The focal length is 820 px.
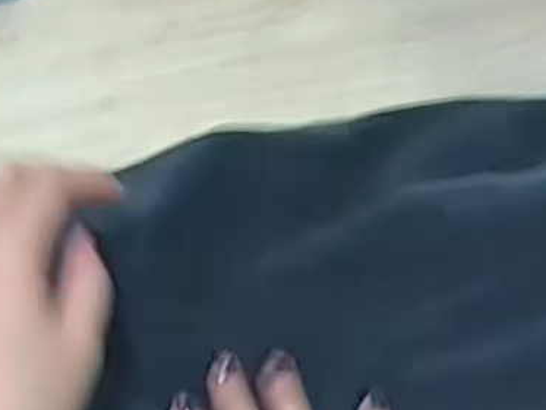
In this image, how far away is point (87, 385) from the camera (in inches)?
12.05

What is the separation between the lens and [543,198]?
446 mm

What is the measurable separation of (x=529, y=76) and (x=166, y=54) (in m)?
0.238

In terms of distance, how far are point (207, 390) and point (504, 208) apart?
177mm

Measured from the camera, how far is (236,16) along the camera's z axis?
0.566m

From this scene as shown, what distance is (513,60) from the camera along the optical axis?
56.1 centimetres

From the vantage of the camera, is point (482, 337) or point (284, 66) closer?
point (482, 337)

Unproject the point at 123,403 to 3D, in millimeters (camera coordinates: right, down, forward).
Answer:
(-73, 96, 397)

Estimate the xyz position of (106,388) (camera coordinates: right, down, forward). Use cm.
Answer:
(-8.1, 8.9, 39.6)

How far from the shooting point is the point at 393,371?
1.372 feet

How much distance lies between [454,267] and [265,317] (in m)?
0.098

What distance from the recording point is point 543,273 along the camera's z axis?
432mm

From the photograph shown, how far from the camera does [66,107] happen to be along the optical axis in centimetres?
51.0

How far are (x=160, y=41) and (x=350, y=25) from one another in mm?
132

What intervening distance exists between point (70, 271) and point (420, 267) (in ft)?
0.614

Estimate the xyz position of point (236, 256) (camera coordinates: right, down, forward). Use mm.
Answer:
(-20, 27, 426)

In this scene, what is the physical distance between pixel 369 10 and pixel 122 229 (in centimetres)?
26.5

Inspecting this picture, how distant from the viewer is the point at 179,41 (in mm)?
551

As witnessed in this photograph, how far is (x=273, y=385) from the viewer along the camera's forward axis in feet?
1.363
